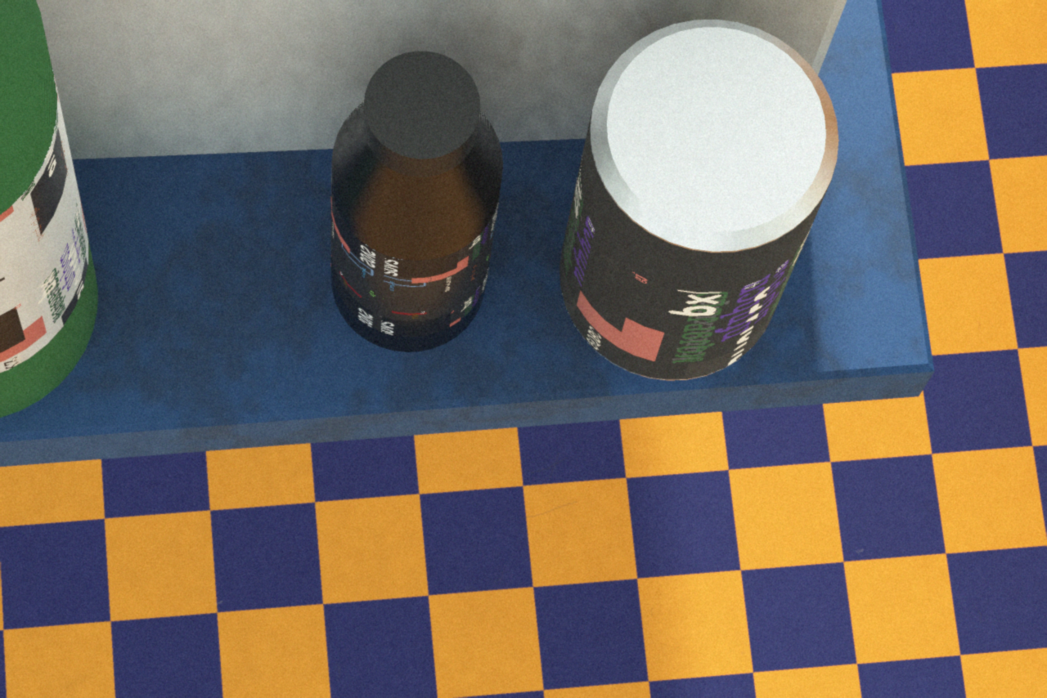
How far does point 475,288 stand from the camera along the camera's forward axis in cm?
90.3

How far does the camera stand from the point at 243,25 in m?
0.86

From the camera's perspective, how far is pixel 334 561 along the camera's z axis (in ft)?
5.53

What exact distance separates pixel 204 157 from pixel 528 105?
100 millimetres

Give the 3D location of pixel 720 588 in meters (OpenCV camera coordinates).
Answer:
(0.106, 0.129, 1.694)

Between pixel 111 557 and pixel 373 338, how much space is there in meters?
0.78

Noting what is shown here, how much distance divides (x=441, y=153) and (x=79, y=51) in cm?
12.4

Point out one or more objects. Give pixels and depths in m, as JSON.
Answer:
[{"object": "bottle", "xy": [414, 204], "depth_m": 0.827}]

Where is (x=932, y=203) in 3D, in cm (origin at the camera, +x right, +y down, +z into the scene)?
(23.1, -8.2, 177.0)

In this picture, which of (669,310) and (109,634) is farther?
(109,634)

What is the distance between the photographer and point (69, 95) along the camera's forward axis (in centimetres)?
89.4

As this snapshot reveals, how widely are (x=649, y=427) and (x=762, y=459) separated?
0.07 meters

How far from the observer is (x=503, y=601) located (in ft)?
5.53

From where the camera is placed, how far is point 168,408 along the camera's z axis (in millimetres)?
920

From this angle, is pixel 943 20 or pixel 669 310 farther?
pixel 943 20

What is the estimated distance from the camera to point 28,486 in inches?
66.46

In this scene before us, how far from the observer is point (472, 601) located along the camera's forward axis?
5.523 feet

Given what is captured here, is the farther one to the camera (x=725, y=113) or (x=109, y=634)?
(x=109, y=634)
